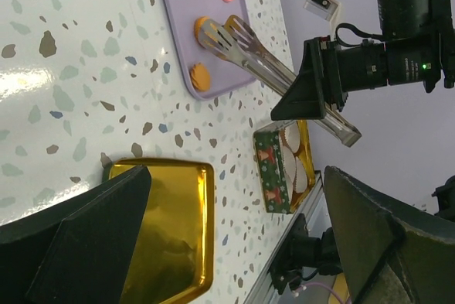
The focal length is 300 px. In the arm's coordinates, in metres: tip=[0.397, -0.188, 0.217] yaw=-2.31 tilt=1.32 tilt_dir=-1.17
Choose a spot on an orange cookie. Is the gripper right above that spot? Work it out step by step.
Orange cookie: at (199, 25)
Spot straight below the gripper: (32, 178)
Gap right in the picture ≈ 0.185 m
Gap up in the picture ≈ 0.232 m
Picture right, in the arm's axes = (cos(yaw), sin(yaw)) = (cos(-2.31), sin(-2.31)) = (-0.674, -0.739)
Picture up, in the arm's axes = (-sin(yaw), cos(yaw)) = (0.739, -0.674)
Move = gap right × picture right + gap up × picture up = 0.185 × (-0.674, -0.739) + 0.232 × (0.739, -0.674) = (0.047, -0.293) m
Goal = tip + move = (0.397, -0.188) + (0.047, -0.293) = (0.444, -0.481) m
Length of the move = √(0.047² + (-0.293)²) = 0.297 m
Lined up (within 0.02 m)? 0.297 ≥ 0.02, so no
